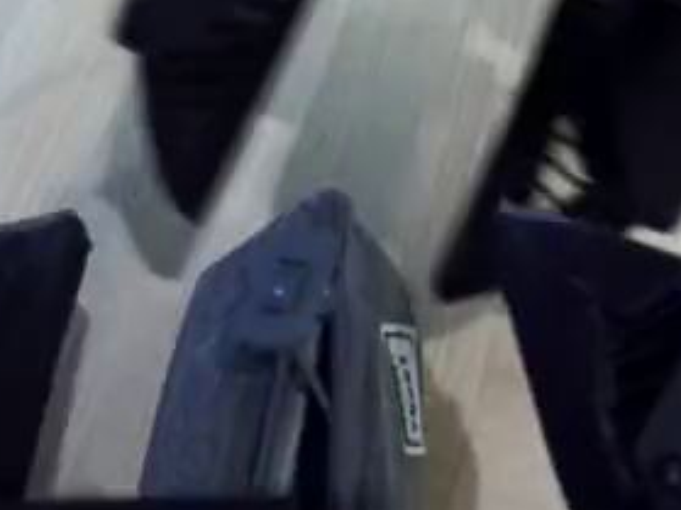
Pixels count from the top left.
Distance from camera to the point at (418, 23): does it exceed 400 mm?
nope
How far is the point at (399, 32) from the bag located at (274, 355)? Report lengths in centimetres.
Measured in 3D, the distance from the point at (399, 32) to the bag located at (274, 355) is 16.7 cm.
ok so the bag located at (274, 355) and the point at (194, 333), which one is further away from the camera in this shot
Comparing the bag located at (274, 355) with the point at (194, 333), the object at greater depth is the point at (194, 333).
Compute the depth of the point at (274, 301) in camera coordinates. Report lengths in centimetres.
Seen from the camera, the point at (274, 301) lies at a depth of 23.5 cm.
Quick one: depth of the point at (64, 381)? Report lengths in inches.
Measured from the camera, the point at (64, 381) is 11.2 in away.
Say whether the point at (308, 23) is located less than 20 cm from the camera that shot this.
nope
